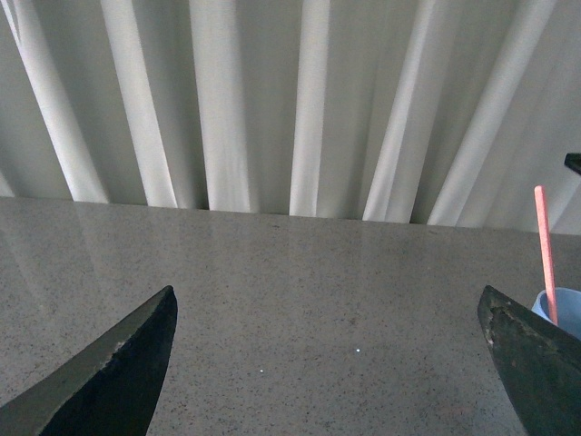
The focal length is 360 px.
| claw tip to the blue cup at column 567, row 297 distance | 39 centimeters |
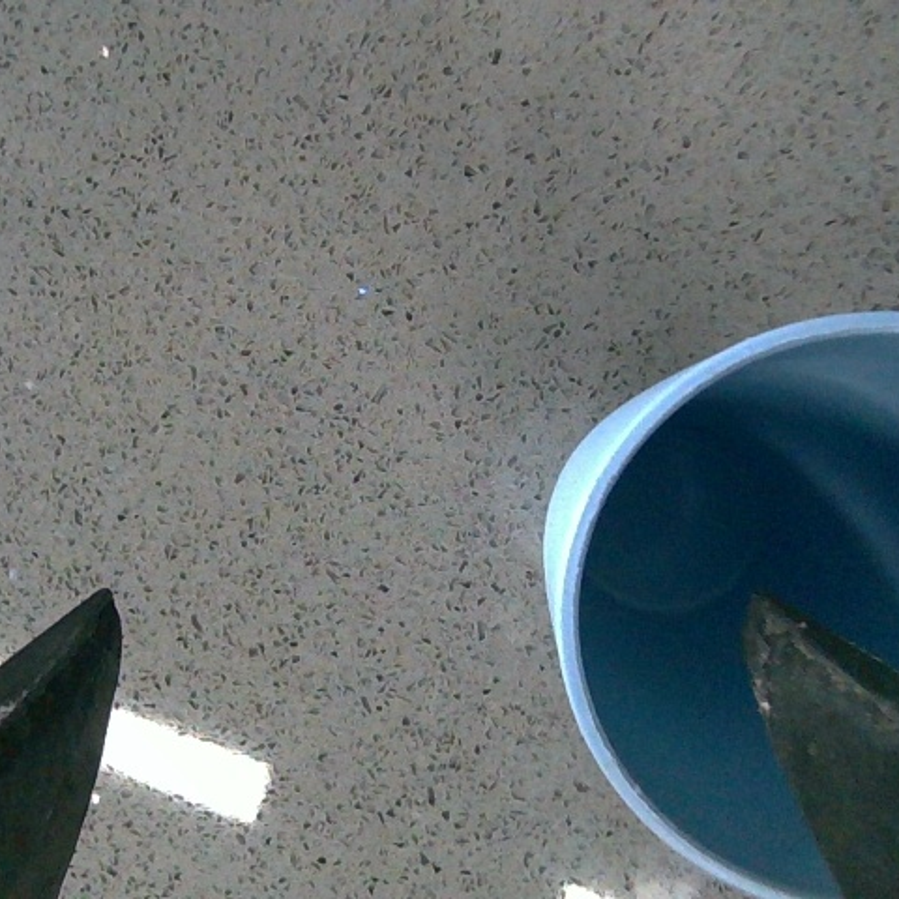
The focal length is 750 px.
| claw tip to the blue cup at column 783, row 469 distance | 13 centimeters |
